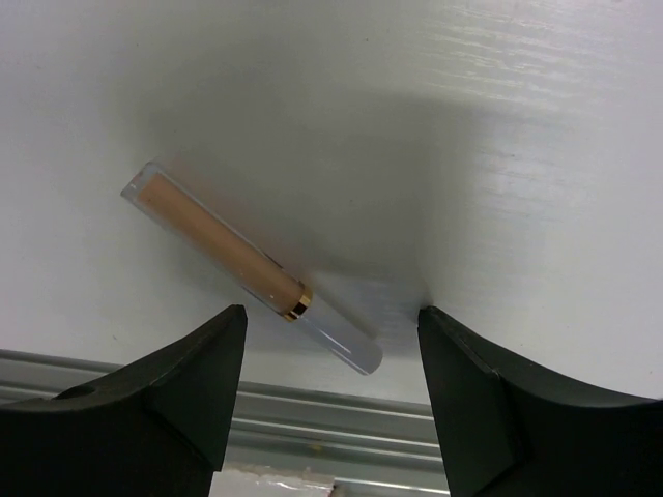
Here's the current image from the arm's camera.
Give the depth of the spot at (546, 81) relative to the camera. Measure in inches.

About 3.8 inches.

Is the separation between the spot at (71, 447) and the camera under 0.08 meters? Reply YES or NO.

YES

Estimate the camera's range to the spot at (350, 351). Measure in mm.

Close to 159 millimeters.

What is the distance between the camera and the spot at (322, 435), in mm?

Close to 207 millimeters.

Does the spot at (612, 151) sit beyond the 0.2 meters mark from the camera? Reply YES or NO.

NO

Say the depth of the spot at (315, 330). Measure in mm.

152 millimeters or so.

